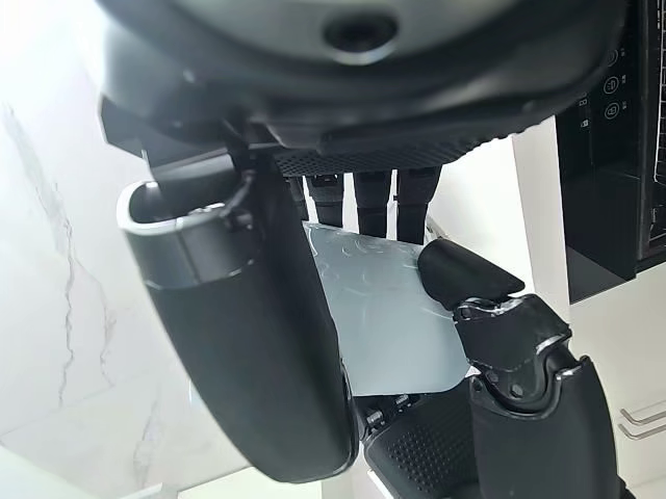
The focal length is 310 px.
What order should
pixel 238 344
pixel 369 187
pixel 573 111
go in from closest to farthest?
pixel 238 344 < pixel 369 187 < pixel 573 111

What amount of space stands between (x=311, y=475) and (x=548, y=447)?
7.0cm

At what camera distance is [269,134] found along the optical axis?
5.6 centimetres

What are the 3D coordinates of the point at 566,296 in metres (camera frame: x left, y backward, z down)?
(-0.279, -0.377, 0.045)

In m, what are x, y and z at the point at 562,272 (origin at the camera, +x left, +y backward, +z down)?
(-0.261, -0.359, 0.015)

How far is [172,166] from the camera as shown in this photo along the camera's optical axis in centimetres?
5.7

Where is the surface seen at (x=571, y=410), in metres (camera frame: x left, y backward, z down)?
(-0.066, -0.086, 0.041)

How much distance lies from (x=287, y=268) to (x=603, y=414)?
3.72 inches

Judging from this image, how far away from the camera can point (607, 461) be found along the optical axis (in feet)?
0.282

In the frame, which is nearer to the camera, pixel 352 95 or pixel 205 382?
pixel 352 95

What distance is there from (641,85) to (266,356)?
0.419 metres

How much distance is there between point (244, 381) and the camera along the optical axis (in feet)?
0.232

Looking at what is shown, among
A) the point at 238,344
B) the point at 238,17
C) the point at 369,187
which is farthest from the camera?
the point at 369,187

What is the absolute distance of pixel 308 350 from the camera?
75 millimetres

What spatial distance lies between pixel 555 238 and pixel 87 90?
90.9cm

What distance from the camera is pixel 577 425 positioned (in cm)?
8.6

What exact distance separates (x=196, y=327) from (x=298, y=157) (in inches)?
1.67

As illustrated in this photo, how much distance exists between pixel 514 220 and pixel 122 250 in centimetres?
91.0

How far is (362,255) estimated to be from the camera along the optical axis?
0.402 feet

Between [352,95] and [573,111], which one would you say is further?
[573,111]

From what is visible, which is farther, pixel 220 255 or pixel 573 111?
pixel 573 111

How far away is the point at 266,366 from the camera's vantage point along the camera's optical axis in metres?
0.069

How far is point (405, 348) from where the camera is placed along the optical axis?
11.7 centimetres
